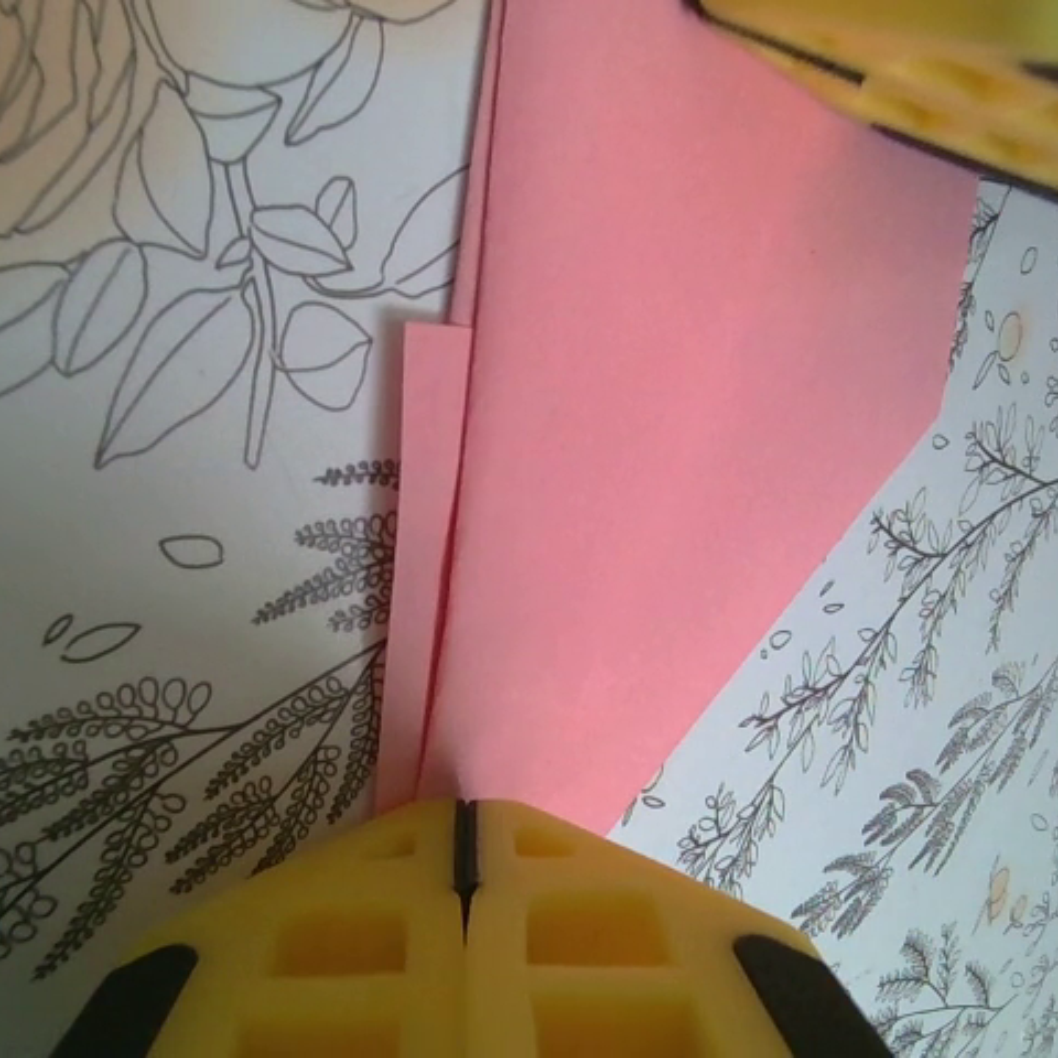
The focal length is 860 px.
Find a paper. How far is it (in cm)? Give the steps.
Location: (719, 285)
Edge pixels: (669, 745), (742, 52)
Size in pixels = √((742 − 669)² + (745 − 52)²) = 697 px
Real size ≈ 8.6 cm
Distance = focal length × real size ÷ size in pixels = 860 × 8.6 ÷ 697 = 10.6 cm
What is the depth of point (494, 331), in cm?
8.5
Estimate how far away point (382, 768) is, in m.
0.088
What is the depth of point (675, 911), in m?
0.068
